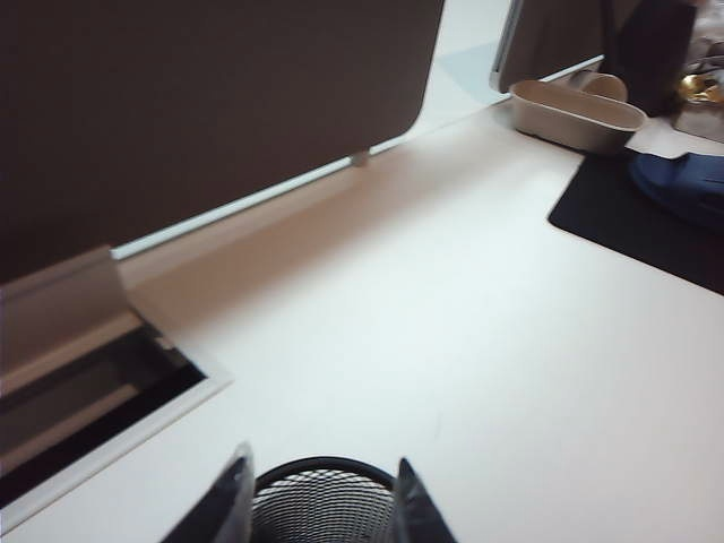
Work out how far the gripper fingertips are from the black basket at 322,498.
13.1 centimeters
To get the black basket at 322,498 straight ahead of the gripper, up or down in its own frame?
down
